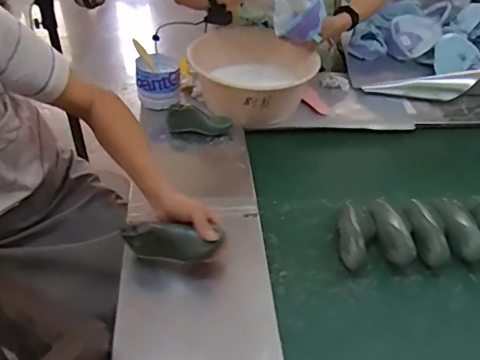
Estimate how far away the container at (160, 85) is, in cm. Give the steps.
Opposite edges: (157, 53), (157, 110)
Actual size ≈ 13.7 cm
Size in pixels = 110 - 53 = 57 px
Focal length ≈ 470 px
Distance = focal length * actual size / size in pixels = 470 * 13.7 / 57 = 113.0 cm
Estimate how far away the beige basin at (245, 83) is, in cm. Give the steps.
Opposite edges: (188, 62), (321, 62)
Actual size ≈ 32.6 cm
Size in pixels = 321 - 188 = 133 px
Distance = focal length * actual size / size in pixels = 470 * 32.6 / 133 = 115.2 cm
